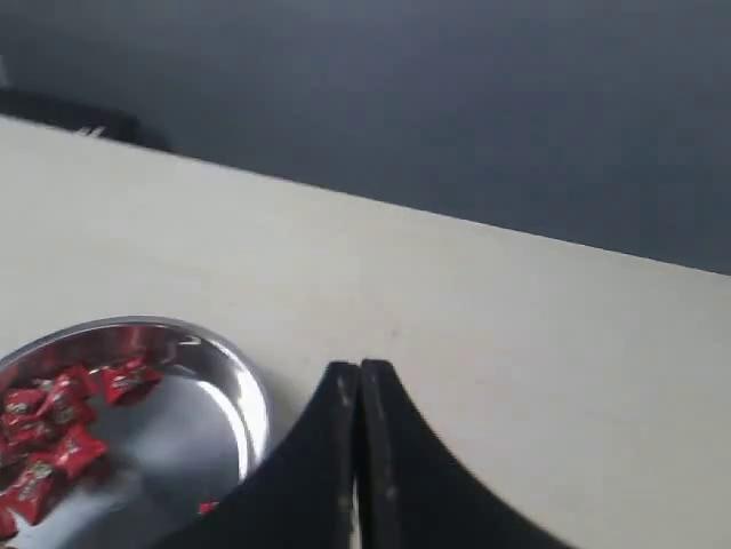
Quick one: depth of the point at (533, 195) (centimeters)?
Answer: ~85.9 cm.
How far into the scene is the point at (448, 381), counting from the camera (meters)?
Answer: ~0.464 m.
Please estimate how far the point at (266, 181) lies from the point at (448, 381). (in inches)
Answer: ~12.4 in.
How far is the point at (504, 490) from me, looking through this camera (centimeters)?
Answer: ~40.2 cm.
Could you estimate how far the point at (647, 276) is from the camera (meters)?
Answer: ~0.563 m.
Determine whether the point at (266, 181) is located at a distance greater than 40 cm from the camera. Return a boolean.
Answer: True
